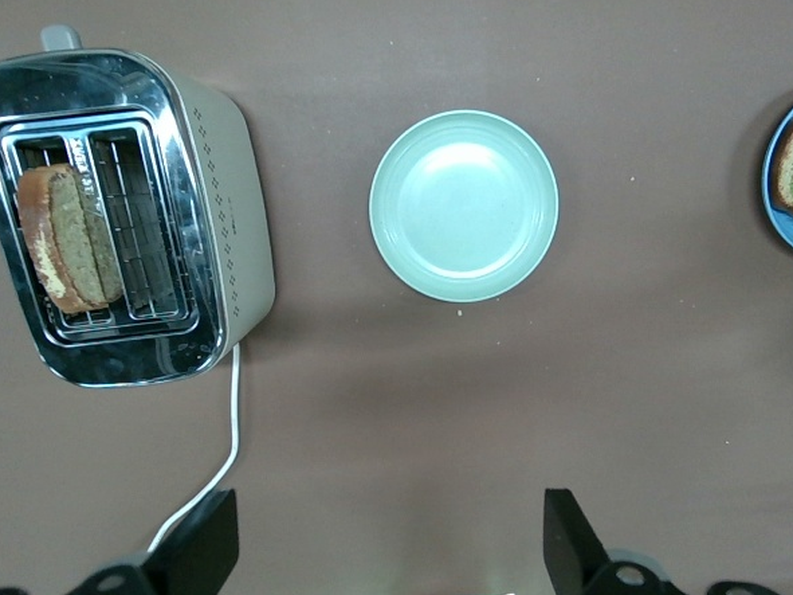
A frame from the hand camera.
Which edge of the photo, right or left, is the toaster farther from?
right
If the toaster were pushed directly away from the centre of the photo, which way would it move in the image, left or right?
left
